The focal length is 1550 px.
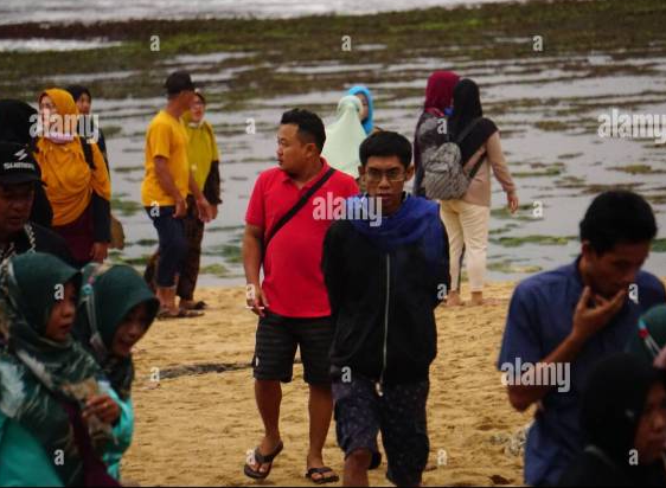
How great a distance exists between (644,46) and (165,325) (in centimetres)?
2642

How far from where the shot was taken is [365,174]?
633cm

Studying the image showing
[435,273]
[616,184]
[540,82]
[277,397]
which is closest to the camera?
[435,273]

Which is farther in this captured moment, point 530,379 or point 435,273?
point 435,273

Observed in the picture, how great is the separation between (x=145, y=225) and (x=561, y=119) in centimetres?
973

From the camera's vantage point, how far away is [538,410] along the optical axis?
4.71 meters

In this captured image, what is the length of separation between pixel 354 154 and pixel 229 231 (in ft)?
23.2

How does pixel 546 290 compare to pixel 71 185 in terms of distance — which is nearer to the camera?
pixel 546 290

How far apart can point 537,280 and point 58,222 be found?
4.88 m

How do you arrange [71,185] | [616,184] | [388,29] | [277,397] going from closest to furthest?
[277,397] → [71,185] → [616,184] → [388,29]

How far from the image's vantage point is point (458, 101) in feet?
36.1

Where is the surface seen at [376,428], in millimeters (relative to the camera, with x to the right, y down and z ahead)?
(173, 739, 6235)

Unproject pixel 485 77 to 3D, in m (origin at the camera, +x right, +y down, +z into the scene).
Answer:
(3.16, -3.46, 32.27)

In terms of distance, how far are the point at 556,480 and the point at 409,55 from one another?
34335mm

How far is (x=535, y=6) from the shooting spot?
48.4 meters

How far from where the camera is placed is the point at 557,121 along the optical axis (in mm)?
25134

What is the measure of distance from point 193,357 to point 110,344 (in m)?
5.83

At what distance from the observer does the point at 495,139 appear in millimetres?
11198

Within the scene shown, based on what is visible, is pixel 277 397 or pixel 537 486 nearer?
pixel 537 486

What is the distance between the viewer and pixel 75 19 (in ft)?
149

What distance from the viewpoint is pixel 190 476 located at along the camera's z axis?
7.59 metres

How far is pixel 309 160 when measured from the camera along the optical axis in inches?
285

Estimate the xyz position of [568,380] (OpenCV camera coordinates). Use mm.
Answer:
(693, 403, 4577)
